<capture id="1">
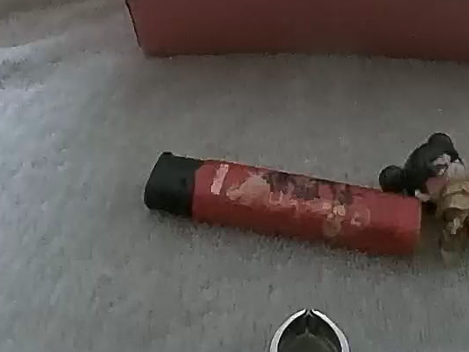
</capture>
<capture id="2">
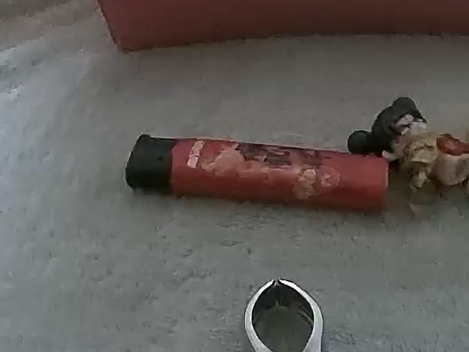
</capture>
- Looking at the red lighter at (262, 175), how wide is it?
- 1.9 cm
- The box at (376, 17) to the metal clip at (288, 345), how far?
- 15.6 cm
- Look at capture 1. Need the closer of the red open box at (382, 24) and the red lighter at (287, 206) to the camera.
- the red lighter
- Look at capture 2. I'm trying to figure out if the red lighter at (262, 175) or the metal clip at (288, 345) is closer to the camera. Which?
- the metal clip
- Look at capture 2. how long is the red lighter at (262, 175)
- 8.1 cm
